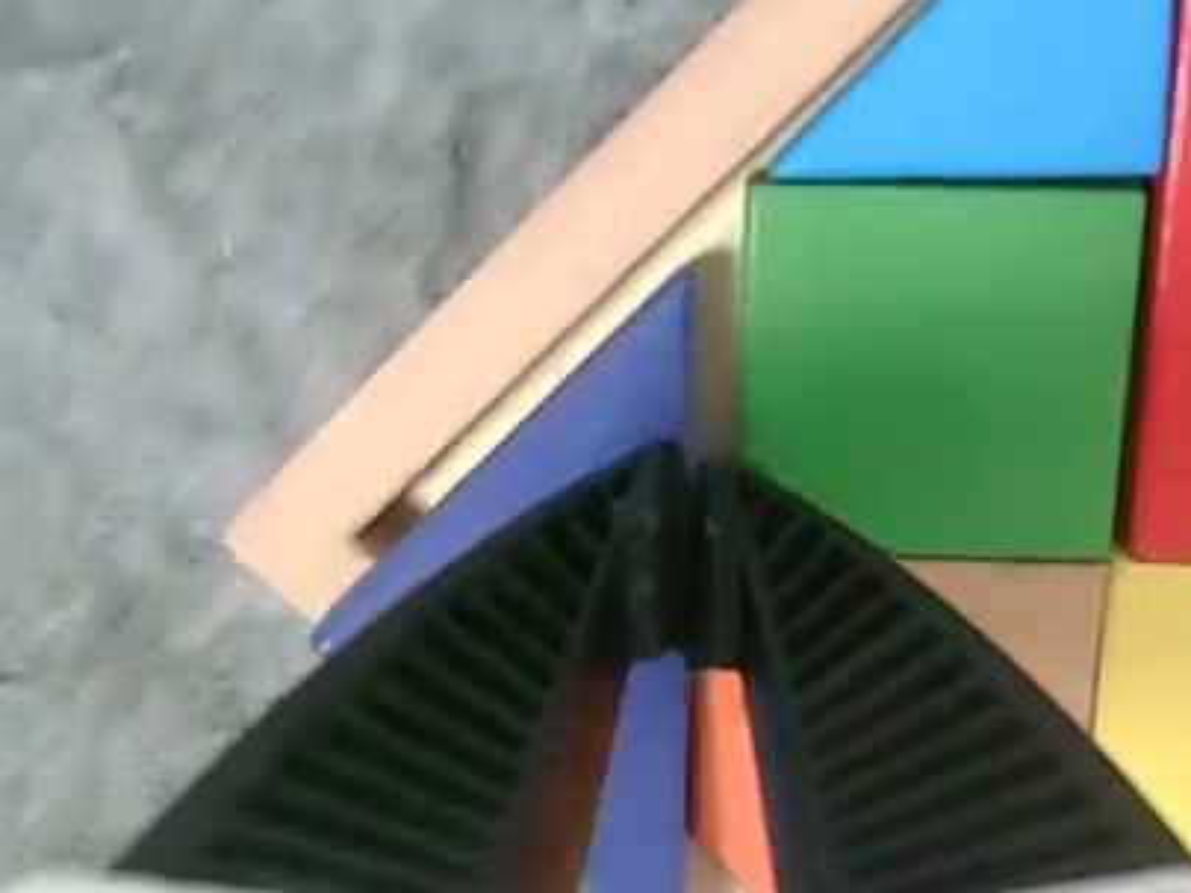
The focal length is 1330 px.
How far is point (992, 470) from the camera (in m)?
0.123
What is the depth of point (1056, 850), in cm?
8.2
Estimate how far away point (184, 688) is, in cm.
14.1
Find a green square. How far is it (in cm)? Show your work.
Location: (935, 331)
Edges: (744, 369), (1127, 372)
Apparent size = √((1127 − 744)² + (372 − 369)²) = 383 px
Physical size ≈ 3.5 cm
Depth = focal length × physical size ÷ apparent size = 1330 × 3.5 ÷ 383 = 12.2 cm
